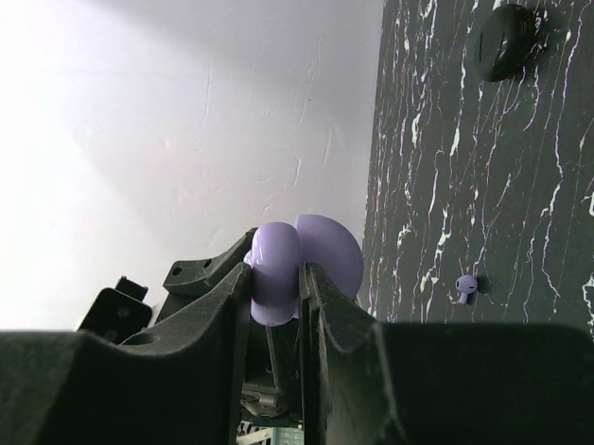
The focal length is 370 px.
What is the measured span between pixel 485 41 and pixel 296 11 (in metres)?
0.52

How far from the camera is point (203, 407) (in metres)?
0.06

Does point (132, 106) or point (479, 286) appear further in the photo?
point (132, 106)

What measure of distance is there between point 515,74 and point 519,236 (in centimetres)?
11.5

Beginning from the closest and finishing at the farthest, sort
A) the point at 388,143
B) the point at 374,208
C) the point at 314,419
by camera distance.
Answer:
1. the point at 314,419
2. the point at 388,143
3. the point at 374,208

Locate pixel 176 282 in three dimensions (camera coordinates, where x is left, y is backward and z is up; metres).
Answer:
(0.083, -0.255, -0.042)

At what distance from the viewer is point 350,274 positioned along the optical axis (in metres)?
0.16

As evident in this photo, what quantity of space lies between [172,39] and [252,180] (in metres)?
0.30

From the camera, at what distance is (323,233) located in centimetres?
16.1

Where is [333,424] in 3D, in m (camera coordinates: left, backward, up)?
(-0.006, -0.065, -0.036)

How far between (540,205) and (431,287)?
7.30 inches

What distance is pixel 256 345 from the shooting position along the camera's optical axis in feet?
0.71

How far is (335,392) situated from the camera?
2.31 inches

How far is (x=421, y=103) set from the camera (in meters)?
0.45

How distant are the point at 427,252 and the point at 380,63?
1.353ft

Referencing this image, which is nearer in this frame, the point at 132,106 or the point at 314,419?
the point at 314,419

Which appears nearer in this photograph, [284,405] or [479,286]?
[284,405]

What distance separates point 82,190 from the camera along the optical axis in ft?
2.51

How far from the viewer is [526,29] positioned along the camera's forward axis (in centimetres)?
23.9

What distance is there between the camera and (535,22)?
241 millimetres

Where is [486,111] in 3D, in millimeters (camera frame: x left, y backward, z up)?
(-152, -297, 89)

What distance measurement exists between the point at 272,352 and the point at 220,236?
0.61 m

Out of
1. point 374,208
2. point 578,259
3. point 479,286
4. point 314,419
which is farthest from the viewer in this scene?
point 374,208
